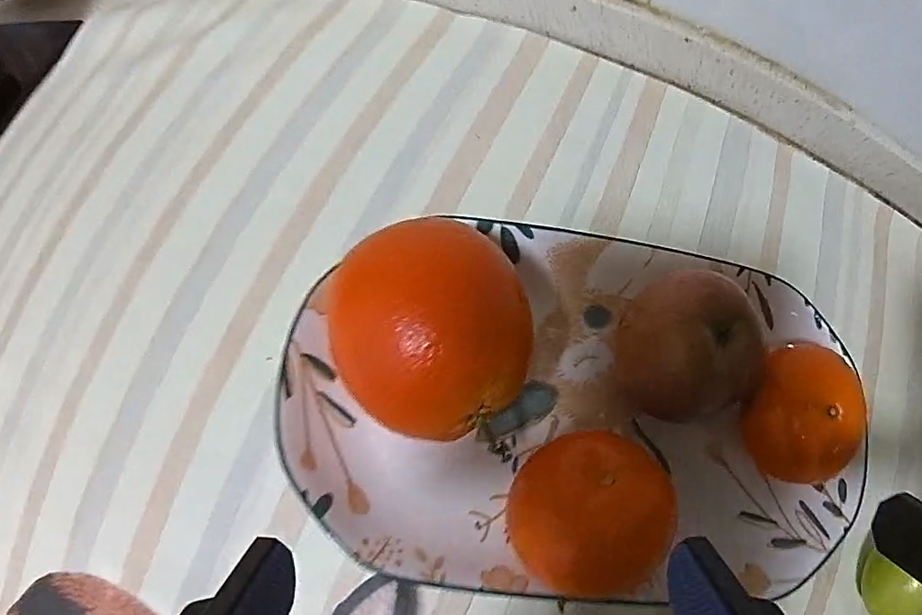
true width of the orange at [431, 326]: 71 millimetres
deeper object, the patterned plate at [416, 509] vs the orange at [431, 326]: the patterned plate
